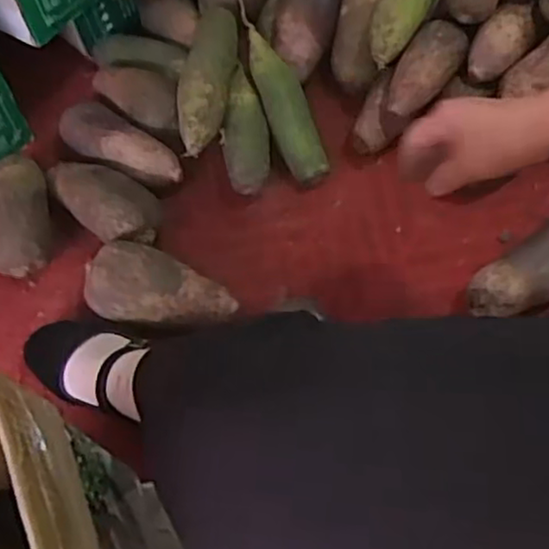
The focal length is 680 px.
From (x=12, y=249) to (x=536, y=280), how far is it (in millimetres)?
546

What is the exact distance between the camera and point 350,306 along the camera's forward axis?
0.74 metres

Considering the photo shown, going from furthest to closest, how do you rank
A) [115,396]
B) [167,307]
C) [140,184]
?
[140,184]
[167,307]
[115,396]

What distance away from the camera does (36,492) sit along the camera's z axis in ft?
1.05

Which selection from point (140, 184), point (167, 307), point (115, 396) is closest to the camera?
point (115, 396)

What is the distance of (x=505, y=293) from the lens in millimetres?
673

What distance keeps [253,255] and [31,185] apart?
262 millimetres

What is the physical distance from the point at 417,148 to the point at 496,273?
201 mm

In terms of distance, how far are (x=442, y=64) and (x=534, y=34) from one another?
12.1 centimetres

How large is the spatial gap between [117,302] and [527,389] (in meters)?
0.47

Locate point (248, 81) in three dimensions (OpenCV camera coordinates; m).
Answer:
(-0.034, -0.247, 0.861)

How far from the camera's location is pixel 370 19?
2.659 feet

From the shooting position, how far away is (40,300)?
0.79 metres

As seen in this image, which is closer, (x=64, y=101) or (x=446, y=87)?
(x=446, y=87)

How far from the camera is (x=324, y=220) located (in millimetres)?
811

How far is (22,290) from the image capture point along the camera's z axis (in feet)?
2.63

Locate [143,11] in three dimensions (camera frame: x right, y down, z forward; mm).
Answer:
(-178, -358, 919)

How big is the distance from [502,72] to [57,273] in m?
0.56

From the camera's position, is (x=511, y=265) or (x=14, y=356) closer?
(x=511, y=265)

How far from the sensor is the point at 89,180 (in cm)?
77.7

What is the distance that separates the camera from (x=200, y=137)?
771 millimetres

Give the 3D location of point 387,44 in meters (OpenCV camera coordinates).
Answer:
(0.129, -0.264, 0.761)

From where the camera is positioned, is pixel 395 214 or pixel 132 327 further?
pixel 395 214
